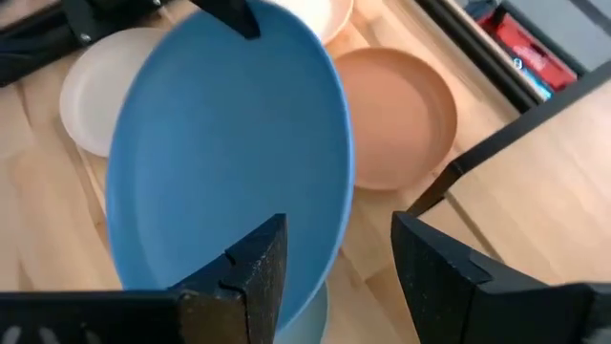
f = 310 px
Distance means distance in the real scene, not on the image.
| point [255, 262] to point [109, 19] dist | 50 centimeters |
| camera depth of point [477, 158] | 18 centimeters |
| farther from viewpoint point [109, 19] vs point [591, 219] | point [109, 19] |
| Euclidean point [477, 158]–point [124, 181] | 24 centimeters |
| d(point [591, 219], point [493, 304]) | 21 centimeters |
